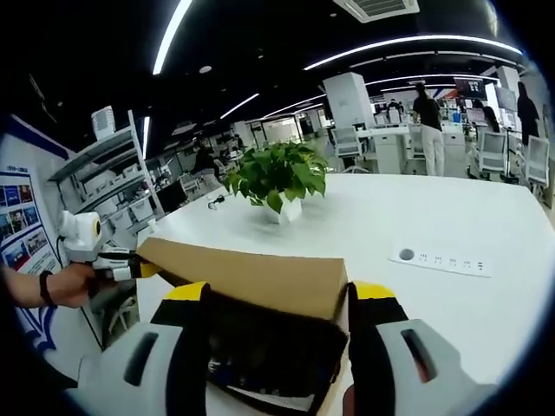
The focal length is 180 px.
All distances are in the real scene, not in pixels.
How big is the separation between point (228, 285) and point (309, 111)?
20.090 ft

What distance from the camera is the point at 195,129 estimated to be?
5304mm

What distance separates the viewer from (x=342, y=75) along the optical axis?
146.17 inches

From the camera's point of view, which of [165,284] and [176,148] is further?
[176,148]

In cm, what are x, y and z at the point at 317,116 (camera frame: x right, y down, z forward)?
(124.6, -282.7, 522.6)

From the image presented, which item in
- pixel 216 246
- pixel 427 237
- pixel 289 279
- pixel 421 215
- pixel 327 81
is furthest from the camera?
pixel 327 81

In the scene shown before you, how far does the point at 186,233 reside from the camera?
88.7 cm

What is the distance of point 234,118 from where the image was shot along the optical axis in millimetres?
5566

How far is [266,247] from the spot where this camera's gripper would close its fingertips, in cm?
45.7

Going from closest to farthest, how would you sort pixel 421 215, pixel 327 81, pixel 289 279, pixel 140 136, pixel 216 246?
1. pixel 289 279
2. pixel 421 215
3. pixel 216 246
4. pixel 140 136
5. pixel 327 81

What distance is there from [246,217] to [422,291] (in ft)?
2.491

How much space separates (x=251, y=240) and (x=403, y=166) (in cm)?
298.9

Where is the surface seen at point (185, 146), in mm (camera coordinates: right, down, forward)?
(-3086, -1979, 5279)

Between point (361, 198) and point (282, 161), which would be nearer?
point (282, 161)

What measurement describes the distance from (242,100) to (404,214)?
17.619 feet

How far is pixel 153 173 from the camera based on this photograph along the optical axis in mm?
4732

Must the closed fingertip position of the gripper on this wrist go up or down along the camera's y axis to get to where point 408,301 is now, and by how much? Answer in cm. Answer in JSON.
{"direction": "down", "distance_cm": 12.5}

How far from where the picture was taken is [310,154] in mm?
596

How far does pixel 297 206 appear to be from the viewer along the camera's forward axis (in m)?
0.692

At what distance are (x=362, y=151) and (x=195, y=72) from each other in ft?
11.165

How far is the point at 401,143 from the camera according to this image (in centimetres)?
241.3

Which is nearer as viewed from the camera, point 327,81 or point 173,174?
point 327,81

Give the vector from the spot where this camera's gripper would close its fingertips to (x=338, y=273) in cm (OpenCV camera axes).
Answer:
(2.0, -2.0, -4.0)

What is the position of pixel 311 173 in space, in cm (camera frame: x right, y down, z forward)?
(10.9, -10.5, 58.9)

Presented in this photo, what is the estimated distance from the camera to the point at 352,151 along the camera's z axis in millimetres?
2896

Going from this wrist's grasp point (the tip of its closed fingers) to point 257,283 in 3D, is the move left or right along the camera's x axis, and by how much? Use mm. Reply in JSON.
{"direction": "left", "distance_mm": 23}

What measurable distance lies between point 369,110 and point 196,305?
17.681ft
